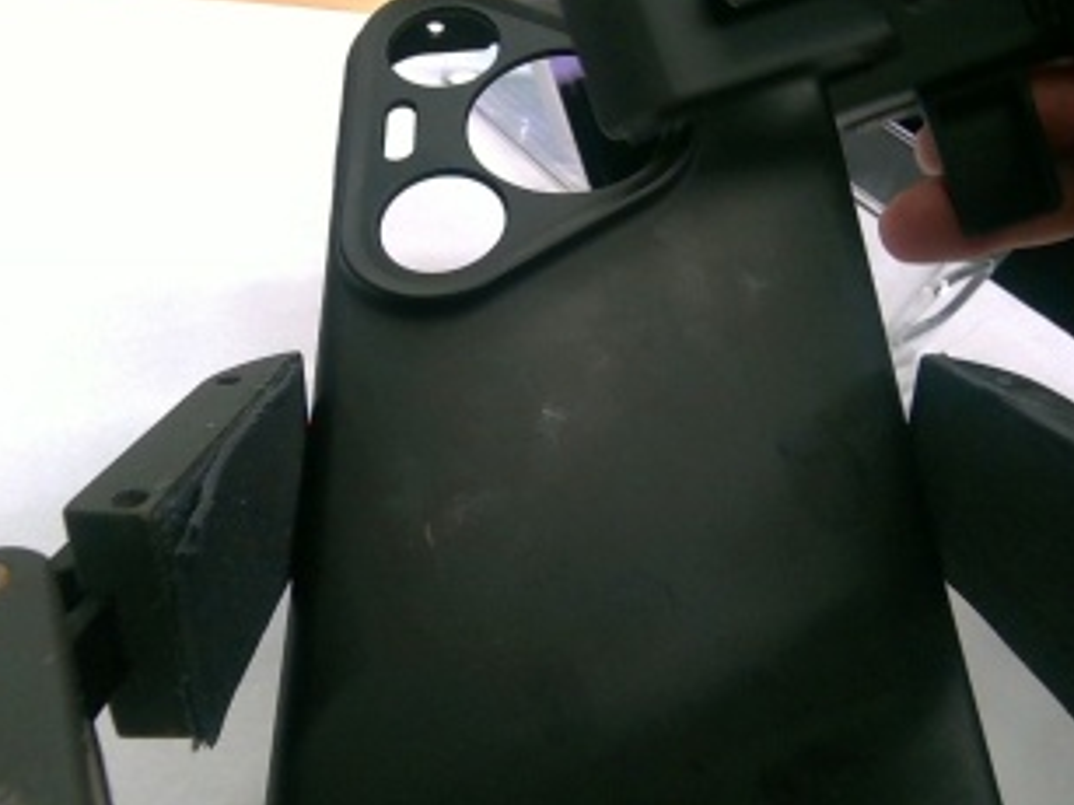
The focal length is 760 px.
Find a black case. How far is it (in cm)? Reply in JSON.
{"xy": [624, 614], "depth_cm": 8.5}
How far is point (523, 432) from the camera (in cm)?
9.2
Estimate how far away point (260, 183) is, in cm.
27.1
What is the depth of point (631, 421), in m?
0.092
